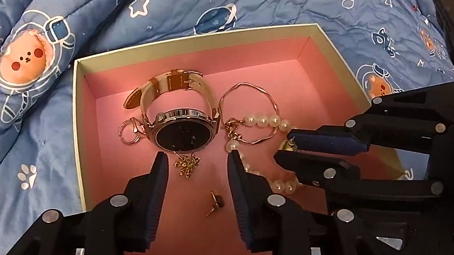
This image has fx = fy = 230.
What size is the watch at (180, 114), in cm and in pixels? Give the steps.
Actual size ~ 6.3 cm
Edges: (154, 77), (203, 147)
Apparent size = sqrt((203 - 154)**2 + (147 - 77)**2) = 85 px
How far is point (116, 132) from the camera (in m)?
0.165
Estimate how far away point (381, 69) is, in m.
0.228
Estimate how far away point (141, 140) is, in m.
0.164
